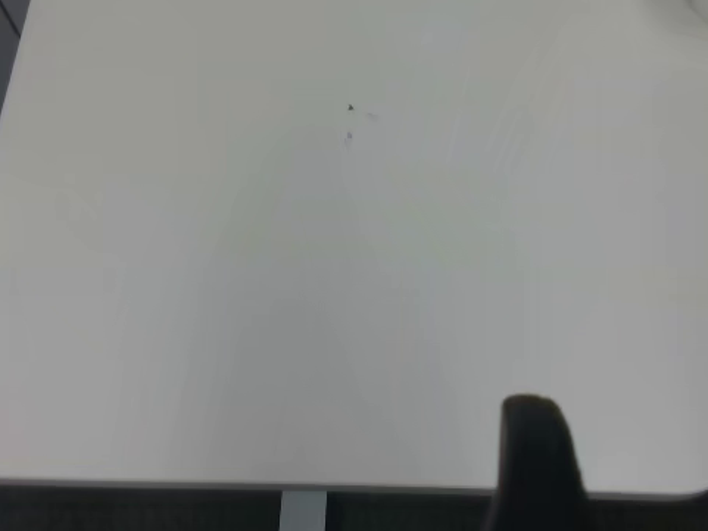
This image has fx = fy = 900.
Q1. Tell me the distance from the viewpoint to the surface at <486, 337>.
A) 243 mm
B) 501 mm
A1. B)

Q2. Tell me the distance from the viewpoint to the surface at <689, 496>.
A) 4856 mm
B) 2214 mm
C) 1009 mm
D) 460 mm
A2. D)

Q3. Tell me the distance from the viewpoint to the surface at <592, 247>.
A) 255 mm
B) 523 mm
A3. B)

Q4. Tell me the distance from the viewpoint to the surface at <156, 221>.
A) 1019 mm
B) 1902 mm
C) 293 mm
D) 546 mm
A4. D)

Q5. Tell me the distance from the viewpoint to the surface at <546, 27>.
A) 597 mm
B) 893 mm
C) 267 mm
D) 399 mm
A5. A)

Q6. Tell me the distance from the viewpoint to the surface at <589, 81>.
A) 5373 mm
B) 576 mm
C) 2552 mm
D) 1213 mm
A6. B)

